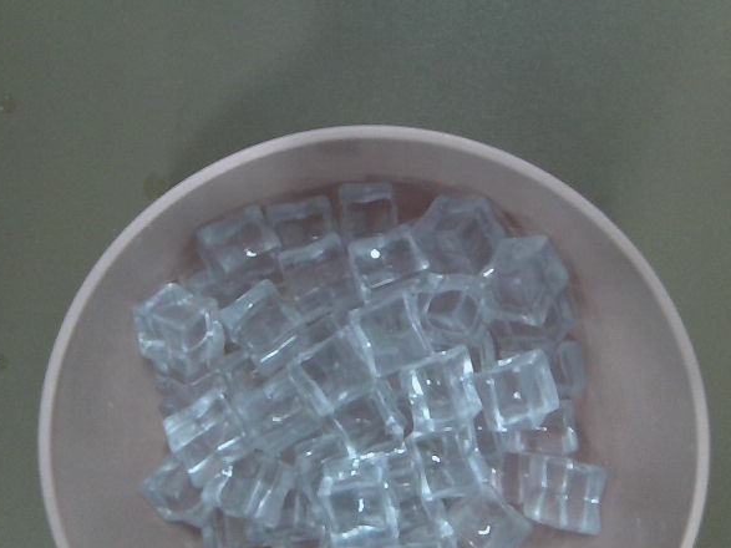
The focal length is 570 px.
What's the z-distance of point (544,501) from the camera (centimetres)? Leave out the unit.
21.9
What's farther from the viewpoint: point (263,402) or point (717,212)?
point (717,212)
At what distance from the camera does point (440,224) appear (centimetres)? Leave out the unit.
20.3
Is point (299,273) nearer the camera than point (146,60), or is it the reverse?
point (299,273)
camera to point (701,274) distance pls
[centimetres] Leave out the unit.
26.4
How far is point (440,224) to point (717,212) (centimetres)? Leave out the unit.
14.5
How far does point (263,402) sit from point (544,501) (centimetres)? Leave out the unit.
11.3
